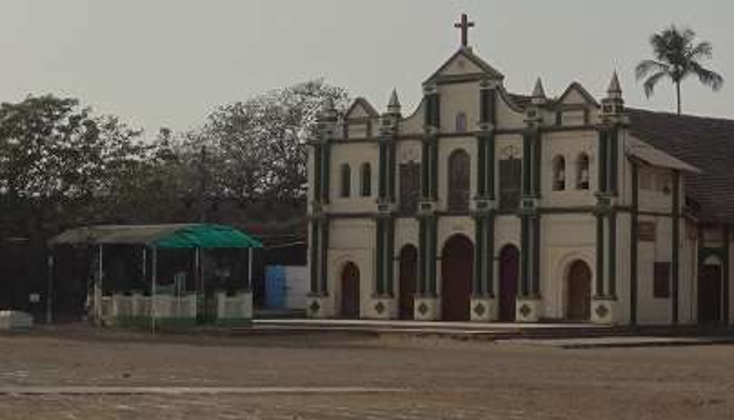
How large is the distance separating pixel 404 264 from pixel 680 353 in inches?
744

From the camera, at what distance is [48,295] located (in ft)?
187

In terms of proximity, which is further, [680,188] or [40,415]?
[680,188]

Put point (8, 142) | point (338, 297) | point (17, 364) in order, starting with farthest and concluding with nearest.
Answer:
point (338, 297)
point (8, 142)
point (17, 364)

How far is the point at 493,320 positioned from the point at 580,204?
4.55 m

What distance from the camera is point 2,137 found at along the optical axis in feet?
167

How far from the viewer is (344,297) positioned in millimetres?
60228

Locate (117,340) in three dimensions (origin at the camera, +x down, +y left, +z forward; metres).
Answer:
(3.02, 5.77, 41.45)

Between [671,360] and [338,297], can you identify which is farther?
[338,297]

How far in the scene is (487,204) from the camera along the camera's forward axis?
184 feet

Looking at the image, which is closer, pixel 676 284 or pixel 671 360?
pixel 671 360

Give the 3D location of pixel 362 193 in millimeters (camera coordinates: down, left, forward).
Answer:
(-544, 152, 59771)

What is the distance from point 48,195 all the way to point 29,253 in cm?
560

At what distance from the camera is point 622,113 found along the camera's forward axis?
2095 inches

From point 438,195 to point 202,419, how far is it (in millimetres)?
38857

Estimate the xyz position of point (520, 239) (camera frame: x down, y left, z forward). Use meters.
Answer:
(0.89, -4.69, 55.15)

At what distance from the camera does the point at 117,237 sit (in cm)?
4885

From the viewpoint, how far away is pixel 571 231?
54030 millimetres

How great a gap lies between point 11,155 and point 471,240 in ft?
48.7

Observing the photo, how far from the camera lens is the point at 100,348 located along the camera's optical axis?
36954 millimetres

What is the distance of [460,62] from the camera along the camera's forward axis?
57.1 m

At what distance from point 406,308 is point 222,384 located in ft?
110

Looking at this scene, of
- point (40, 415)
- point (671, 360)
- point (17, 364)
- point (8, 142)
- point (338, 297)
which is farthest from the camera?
point (338, 297)
